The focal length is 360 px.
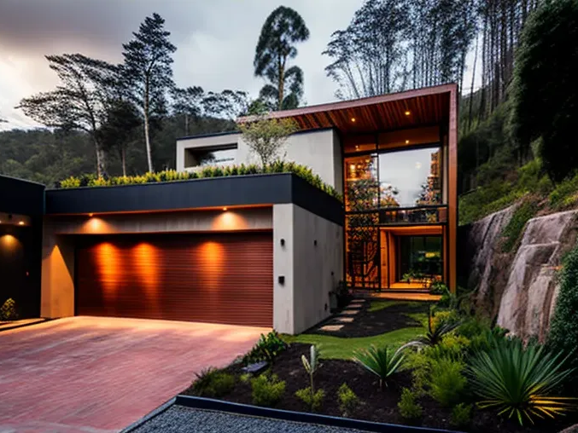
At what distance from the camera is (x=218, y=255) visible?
9.66 m

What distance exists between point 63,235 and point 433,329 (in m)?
10.6

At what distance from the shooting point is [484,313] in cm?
831

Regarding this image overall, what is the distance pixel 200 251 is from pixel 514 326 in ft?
24.0

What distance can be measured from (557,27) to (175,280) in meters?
10.0

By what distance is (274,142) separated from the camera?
11.5 meters

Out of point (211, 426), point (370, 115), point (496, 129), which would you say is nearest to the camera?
point (211, 426)

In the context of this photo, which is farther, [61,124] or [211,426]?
[61,124]

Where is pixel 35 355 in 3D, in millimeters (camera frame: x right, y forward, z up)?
(-4943, 7004, -2720)

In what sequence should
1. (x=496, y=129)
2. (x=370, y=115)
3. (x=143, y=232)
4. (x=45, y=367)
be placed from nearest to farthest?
(x=45, y=367), (x=143, y=232), (x=370, y=115), (x=496, y=129)

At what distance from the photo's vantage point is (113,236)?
10744mm

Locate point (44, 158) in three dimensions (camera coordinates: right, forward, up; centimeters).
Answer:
(-2084, 3066, 499)

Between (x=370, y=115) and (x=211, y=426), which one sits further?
(x=370, y=115)

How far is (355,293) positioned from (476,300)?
5151mm

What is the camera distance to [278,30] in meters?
28.1

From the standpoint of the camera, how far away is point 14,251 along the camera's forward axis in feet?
34.1

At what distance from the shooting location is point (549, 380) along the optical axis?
144 inches

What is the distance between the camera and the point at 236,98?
32.3 meters

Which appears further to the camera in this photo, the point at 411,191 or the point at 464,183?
the point at 464,183

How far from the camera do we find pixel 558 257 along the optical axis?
17.3 ft

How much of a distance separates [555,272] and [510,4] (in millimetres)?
20302

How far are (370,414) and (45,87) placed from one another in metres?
28.1

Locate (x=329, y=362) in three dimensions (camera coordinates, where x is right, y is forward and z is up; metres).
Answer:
(0.65, 5.69, -2.32)
